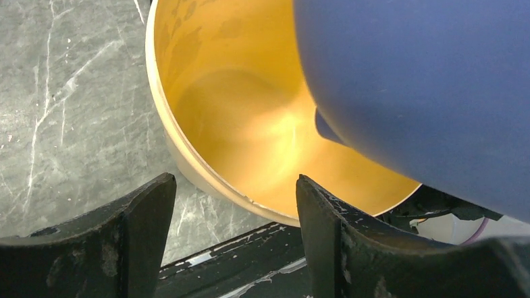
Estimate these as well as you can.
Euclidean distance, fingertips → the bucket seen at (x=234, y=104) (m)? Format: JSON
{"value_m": 0.298}
